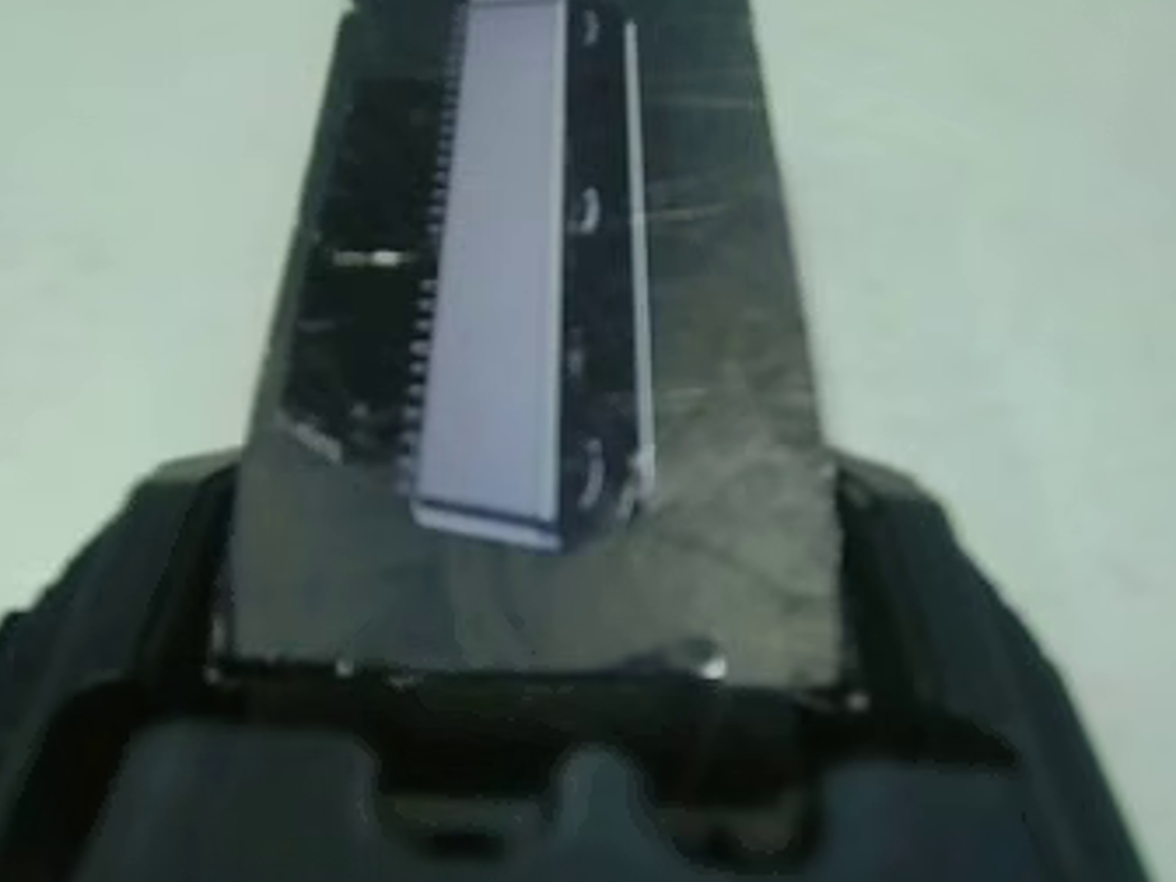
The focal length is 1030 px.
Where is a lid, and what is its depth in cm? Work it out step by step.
Position in the image: (526, 278)
Opposite edges: (281, 304), (802, 325)
Apparent size = √((802 − 281)² + (325 − 304)²) = 521 px
Actual size ≈ 4.9 cm
Depth = focal length × actual size / apparent size = 1030 × 4.9 / 521 = 9.7 cm
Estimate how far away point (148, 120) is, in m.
0.157
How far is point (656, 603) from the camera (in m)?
0.079
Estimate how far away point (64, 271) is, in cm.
13.9
